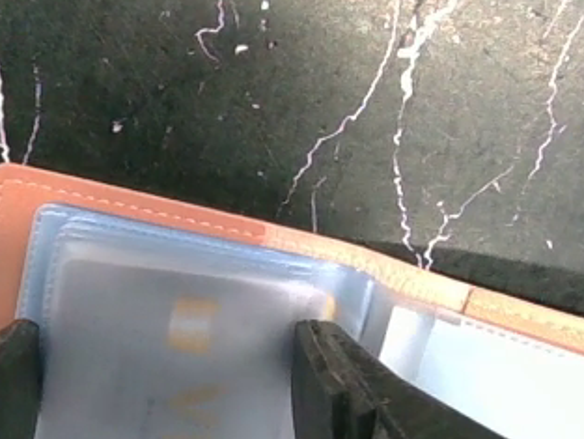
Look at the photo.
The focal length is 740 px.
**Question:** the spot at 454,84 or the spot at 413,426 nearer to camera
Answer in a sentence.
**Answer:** The nearer one is the spot at 413,426.

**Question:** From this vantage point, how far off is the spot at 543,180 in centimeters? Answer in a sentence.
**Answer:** I'd estimate 15.4 cm.

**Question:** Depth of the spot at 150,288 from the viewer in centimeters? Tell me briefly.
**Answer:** About 14.0 cm.

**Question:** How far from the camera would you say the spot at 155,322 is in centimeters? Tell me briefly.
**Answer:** Close to 14.2 cm.

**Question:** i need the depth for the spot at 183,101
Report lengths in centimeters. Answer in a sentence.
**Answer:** I'd say 14.7 cm.

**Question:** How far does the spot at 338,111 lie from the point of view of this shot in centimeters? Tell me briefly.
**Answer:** Somewhere near 14.9 cm.

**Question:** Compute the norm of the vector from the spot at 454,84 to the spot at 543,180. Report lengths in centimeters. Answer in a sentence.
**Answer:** My estimate is 2.7 cm.

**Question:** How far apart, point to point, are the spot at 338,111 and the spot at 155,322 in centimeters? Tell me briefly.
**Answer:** Around 5.5 cm, point to point.

